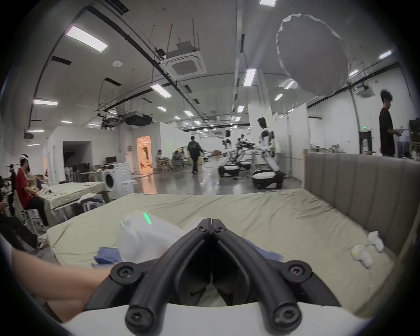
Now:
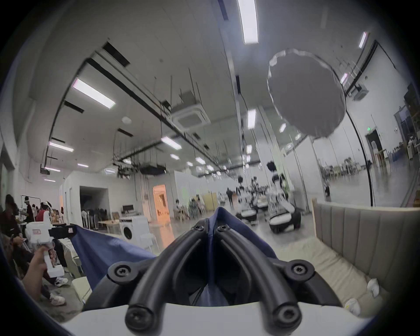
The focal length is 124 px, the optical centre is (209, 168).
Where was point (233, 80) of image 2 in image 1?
[238, 38]
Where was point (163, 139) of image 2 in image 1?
[153, 86]
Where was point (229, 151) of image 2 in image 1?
[219, 109]
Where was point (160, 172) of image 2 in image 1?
[145, 122]
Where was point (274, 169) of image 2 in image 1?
[265, 127]
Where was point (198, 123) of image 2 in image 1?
[193, 71]
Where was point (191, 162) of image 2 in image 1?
[179, 116]
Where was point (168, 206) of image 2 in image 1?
[152, 158]
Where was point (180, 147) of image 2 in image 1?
[169, 95]
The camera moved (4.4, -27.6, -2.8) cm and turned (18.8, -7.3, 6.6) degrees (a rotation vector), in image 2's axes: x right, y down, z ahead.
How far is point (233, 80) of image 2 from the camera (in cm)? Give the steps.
Same point in image 1: (238, 38)
Lens distortion: too large to triangulate
Estimated depth ≈ 322.9 cm
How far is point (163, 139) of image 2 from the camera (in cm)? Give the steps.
Same point in image 1: (153, 86)
Lens distortion: too large to triangulate
Estimated depth ≈ 452.2 cm
